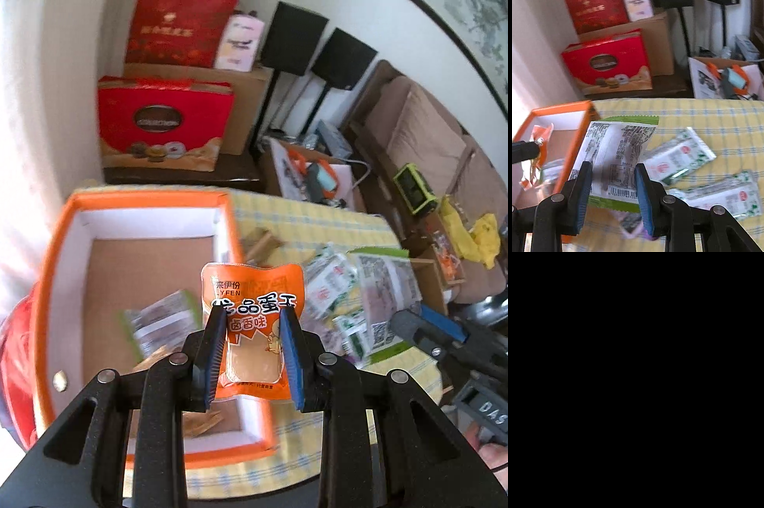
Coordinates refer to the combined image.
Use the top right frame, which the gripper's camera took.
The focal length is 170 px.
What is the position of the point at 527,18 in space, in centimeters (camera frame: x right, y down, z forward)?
(-32.1, -33.1, 34.8)

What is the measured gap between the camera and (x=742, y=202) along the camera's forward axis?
0.20 meters

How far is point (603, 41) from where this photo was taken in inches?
21.71

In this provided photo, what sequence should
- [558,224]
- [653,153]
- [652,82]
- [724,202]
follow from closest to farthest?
1. [558,224]
2. [724,202]
3. [653,153]
4. [652,82]

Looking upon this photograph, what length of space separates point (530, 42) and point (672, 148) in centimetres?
49.5

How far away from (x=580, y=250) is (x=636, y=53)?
59.6 cm

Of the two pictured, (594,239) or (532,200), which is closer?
(594,239)

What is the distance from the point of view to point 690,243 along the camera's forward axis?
1.95 inches

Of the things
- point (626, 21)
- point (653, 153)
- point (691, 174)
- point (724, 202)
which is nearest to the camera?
point (724, 202)

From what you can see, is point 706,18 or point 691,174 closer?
point 691,174

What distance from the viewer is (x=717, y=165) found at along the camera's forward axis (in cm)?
25.9

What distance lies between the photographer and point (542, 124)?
1.232ft

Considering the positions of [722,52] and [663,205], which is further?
[722,52]

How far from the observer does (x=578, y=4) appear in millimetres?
510

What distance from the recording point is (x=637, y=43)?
53.7 cm

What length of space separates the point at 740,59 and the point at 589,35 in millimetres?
785

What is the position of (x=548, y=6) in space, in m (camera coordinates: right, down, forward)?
(-0.321, -0.463, 0.454)

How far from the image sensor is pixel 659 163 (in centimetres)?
26.9

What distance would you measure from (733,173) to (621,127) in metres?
0.22

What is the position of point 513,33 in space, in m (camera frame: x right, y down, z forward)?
(-0.348, -0.271, 0.328)

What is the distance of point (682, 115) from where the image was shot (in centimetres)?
34.1

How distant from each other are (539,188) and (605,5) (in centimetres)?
64.3

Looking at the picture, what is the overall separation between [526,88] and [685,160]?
44.5 centimetres
